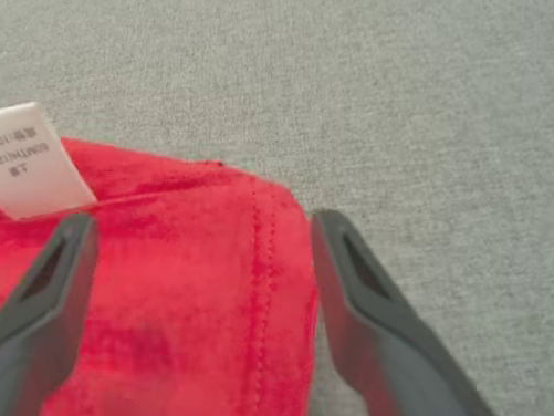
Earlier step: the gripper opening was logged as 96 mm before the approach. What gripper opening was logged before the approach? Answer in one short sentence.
The logged gripper opening was 96 mm.
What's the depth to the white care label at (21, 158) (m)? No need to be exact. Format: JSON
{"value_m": 0.13}
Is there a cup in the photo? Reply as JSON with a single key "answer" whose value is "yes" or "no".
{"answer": "no"}
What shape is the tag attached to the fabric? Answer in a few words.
Roughly rectangular
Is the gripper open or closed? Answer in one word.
Open
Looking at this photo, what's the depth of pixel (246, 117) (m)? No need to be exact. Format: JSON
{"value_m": 0.20}
